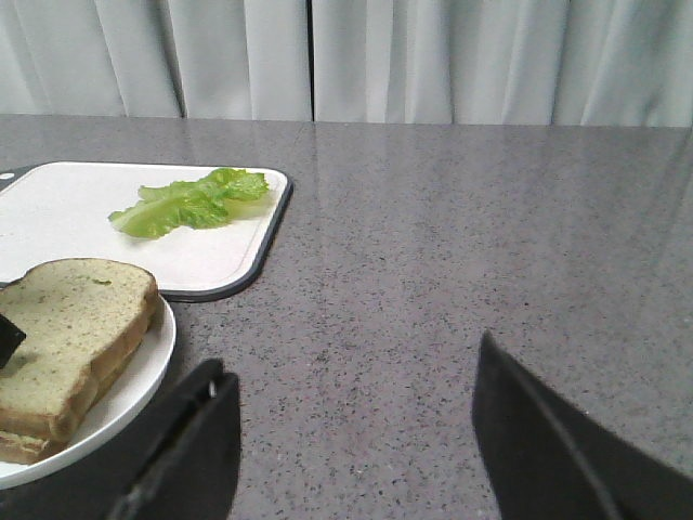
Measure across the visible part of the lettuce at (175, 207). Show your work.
True span ~ 15.0 cm
Edges: (112, 223), (268, 185)
Span in the image = sqrt((268 - 112)**2 + (223 - 185)**2) = 161 px
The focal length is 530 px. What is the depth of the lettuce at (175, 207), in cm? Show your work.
Depth = focal length * true span / span in the image = 530 * 15.0 / 161 = 49.4 cm
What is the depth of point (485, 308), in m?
0.416
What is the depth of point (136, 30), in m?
0.733
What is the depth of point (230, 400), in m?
0.107
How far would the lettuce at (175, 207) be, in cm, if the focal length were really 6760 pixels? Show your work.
Depth = focal length * true span / span in the image = 6760 * 15.0 / 161 = 629.8 cm
